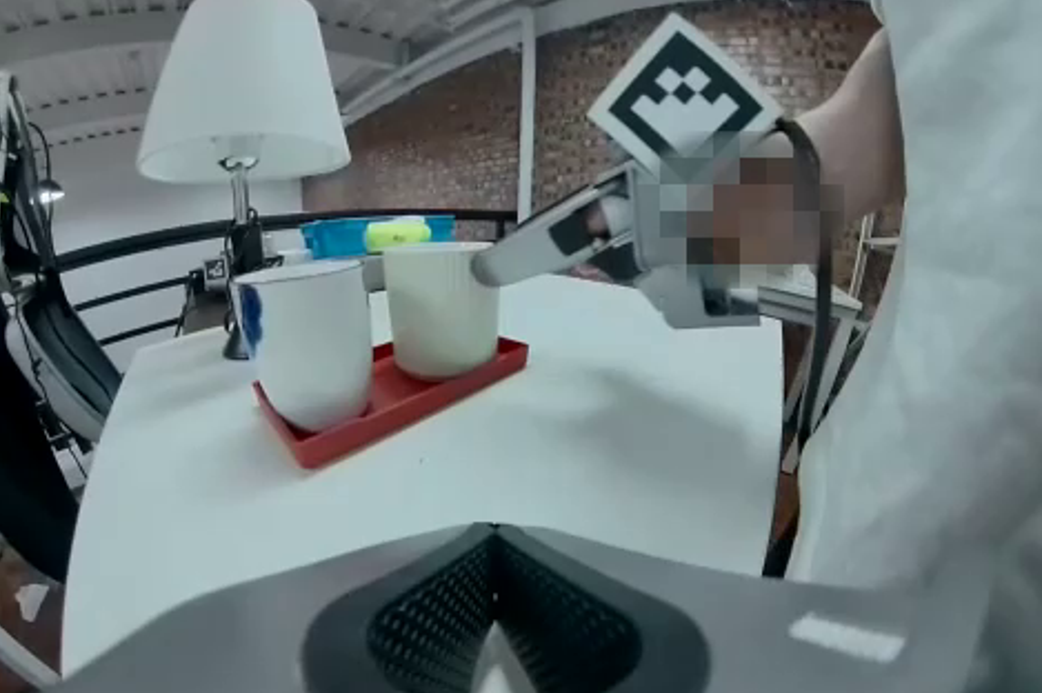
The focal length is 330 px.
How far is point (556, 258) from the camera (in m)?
0.184
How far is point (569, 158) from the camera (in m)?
2.293
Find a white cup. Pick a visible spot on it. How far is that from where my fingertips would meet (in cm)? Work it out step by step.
Where the fingertips would meet: at (518, 512), depth ≈ 11.0 cm
White cup: at (443, 312), depth ≈ 22.8 cm
Ahead = object depth - fingertip depth = 22.8 - 11.0 = 11.8 cm
Right of the fingertips ≈ -4.4 cm
Down from the fingertips ≈ -8.6 cm
Total distance = sqrt(ahead^2 + right^2 + down^2) = sqrt(11.8^2 + (-4.4)^2 + (-8.6)^2) = 15.2 cm
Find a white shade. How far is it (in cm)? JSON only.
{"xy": [247, 87], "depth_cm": 19.1}
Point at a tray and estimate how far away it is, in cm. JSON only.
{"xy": [418, 396], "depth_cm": 20.9}
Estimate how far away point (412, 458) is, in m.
0.177
